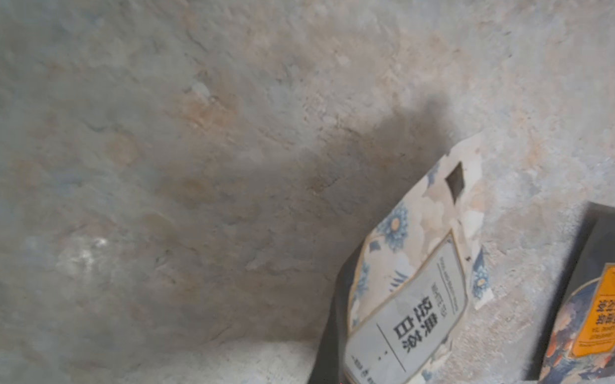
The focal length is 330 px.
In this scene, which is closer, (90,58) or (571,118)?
(90,58)

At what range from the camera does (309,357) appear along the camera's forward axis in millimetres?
112

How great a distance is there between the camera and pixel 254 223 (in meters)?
0.10

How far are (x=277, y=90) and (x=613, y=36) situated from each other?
12.5cm

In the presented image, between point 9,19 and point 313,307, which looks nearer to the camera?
point 9,19

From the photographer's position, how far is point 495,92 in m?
0.11

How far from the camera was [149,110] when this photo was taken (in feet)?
0.28

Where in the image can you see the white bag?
[416,299]

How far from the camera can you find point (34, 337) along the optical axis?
0.09m

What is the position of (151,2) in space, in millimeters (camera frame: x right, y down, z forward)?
(-33, -38, 80)

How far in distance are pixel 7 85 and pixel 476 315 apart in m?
0.16

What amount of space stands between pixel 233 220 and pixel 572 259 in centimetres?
14.9

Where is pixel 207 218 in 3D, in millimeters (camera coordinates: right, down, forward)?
(-26, 7, 93)

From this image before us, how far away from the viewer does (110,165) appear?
8.5 cm

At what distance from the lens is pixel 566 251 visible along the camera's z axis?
135 mm

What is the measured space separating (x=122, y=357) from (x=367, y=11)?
0.11 meters

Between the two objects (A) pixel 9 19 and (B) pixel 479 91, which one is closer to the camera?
(A) pixel 9 19

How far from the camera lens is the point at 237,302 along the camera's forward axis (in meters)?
0.10
